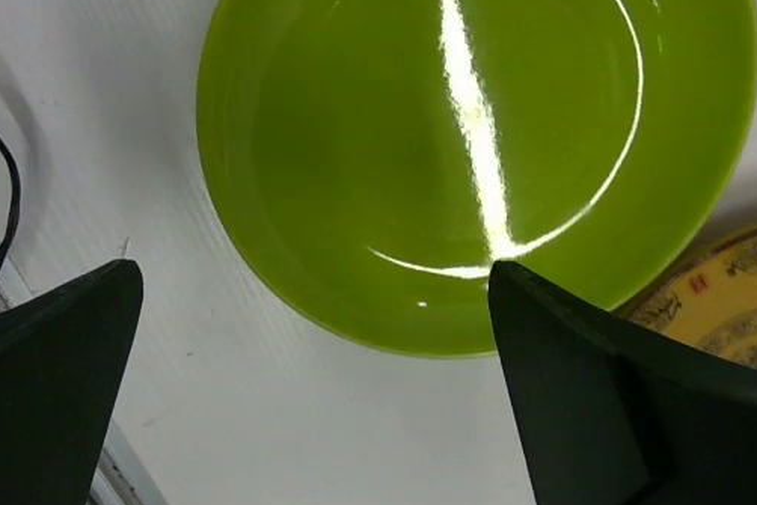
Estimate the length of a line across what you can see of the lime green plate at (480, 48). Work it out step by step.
Actual size ~ 15.6 cm
Edge pixels: (198, 97), (753, 97)
Size in pixels = 753 - 198 = 555 px
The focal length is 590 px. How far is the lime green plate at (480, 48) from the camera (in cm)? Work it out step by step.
Distance from the camera = focal length * actual size / size in pixels = 590 * 15.6 / 555 = 16.6 cm
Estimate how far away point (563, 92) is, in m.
0.176
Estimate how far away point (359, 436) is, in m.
0.227
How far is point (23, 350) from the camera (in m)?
0.095
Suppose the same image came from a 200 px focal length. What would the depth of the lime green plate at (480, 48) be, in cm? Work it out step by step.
Distance from the camera = focal length * actual size / size in pixels = 200 * 15.6 / 555 = 5.6 cm
